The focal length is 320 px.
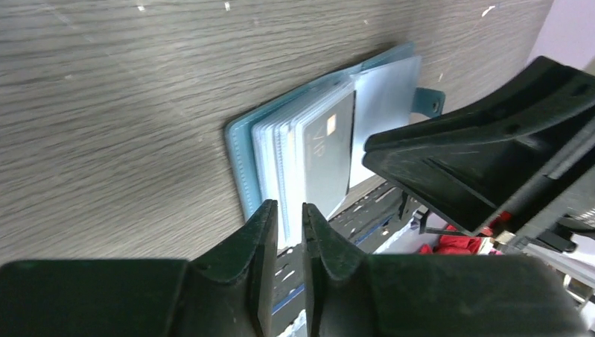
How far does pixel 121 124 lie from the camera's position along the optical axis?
4.67 inches

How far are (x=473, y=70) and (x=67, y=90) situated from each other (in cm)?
39.9

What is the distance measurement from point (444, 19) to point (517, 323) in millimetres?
292

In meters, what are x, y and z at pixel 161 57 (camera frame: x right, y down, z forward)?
(-0.051, -0.041, 0.118)

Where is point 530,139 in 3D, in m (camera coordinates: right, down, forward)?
(0.121, -0.015, 0.167)

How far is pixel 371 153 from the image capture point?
0.665 feet

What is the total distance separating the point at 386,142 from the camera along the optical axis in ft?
0.668

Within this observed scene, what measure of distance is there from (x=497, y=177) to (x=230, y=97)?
15.6 centimetres

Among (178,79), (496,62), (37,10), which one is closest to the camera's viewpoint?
(37,10)

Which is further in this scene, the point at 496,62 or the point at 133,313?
the point at 496,62

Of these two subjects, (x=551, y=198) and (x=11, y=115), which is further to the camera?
(x=551, y=198)

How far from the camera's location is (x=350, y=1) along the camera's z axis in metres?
0.178

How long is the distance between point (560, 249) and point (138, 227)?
38.5 cm

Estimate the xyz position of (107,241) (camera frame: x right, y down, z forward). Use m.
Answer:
(-0.081, 0.031, 0.136)

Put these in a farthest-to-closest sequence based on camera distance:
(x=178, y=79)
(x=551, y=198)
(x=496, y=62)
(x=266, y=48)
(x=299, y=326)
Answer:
(x=496, y=62) → (x=299, y=326) → (x=551, y=198) → (x=266, y=48) → (x=178, y=79)

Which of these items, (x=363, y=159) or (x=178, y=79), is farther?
(x=363, y=159)

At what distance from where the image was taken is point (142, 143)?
0.420 ft

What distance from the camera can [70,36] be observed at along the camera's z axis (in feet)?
0.316

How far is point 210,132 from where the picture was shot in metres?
0.149

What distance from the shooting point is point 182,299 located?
0.125ft

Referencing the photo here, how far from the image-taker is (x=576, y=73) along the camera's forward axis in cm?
17.5

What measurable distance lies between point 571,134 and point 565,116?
1.0 cm

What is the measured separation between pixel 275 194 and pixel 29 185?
0.355ft
